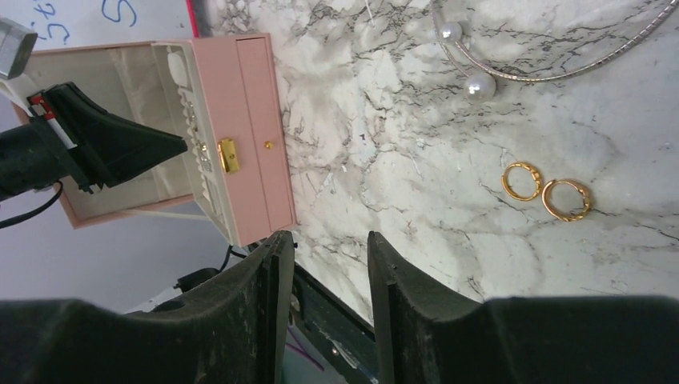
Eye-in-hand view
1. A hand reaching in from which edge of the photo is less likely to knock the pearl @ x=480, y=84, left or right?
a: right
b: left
b
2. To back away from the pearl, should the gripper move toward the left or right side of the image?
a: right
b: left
b
